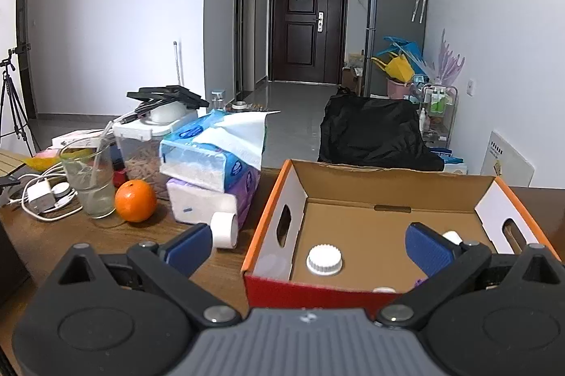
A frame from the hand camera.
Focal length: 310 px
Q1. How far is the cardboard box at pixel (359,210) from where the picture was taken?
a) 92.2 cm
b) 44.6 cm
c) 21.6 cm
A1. b) 44.6 cm

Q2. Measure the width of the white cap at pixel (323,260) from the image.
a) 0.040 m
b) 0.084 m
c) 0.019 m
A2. a) 0.040 m

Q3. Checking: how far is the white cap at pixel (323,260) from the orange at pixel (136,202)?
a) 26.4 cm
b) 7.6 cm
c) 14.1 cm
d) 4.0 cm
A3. a) 26.4 cm

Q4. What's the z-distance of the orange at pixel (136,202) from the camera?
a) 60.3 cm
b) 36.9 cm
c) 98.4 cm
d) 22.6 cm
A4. b) 36.9 cm

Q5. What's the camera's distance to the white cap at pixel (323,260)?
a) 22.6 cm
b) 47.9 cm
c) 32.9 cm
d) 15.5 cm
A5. c) 32.9 cm

